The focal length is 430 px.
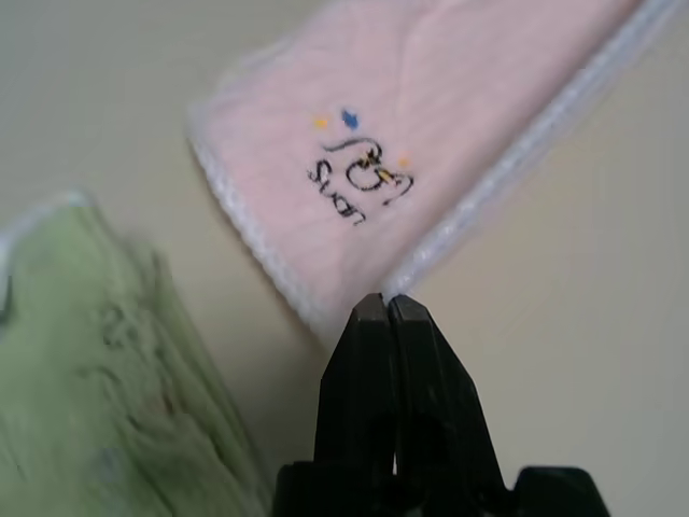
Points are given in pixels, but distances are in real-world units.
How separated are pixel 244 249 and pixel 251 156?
0.043 metres

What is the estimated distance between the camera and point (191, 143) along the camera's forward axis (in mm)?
229

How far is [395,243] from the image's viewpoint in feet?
0.567

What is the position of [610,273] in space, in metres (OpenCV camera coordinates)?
(0.130, 0.004, 0.206)

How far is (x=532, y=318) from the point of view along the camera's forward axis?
19.3 cm

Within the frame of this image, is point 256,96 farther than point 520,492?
Yes

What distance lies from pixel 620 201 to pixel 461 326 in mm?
117

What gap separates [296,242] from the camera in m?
0.173

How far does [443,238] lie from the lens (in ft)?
0.569

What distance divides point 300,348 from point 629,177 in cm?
19.8

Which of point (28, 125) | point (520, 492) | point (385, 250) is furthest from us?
point (28, 125)

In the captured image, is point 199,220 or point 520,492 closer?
point 520,492

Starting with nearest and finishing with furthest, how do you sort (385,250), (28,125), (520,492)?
(520,492) → (385,250) → (28,125)

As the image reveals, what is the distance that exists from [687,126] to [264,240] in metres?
0.256

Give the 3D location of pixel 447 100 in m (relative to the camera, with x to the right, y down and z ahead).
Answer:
(0.049, -0.078, 0.200)

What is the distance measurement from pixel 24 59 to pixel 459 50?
0.254m

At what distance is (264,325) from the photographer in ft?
0.609

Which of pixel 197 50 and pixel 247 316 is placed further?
pixel 197 50

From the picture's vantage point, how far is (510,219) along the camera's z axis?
0.695 feet

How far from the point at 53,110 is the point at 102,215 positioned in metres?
0.083

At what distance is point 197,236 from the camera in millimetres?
204

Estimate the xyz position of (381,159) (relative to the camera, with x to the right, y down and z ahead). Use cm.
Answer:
(1.7, -4.6, 18.8)

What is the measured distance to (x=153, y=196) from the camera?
21.4cm
